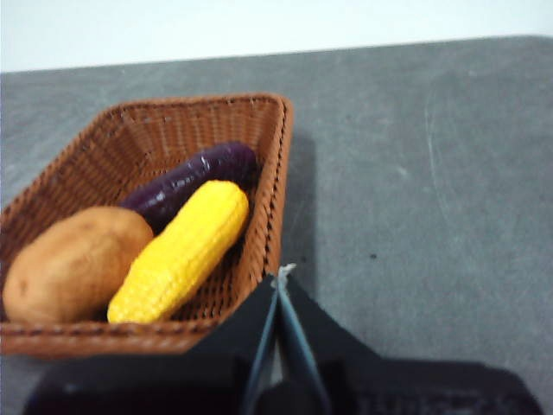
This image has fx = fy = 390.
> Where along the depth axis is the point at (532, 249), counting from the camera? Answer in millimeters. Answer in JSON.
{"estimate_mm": 292}
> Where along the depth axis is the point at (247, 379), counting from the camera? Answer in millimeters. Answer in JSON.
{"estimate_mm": 71}
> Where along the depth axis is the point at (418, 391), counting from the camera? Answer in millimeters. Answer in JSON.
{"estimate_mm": 53}
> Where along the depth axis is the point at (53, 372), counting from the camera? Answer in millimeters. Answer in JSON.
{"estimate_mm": 55}
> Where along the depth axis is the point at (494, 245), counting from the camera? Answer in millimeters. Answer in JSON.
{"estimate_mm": 298}
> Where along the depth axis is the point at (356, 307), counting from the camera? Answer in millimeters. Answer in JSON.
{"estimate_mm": 264}
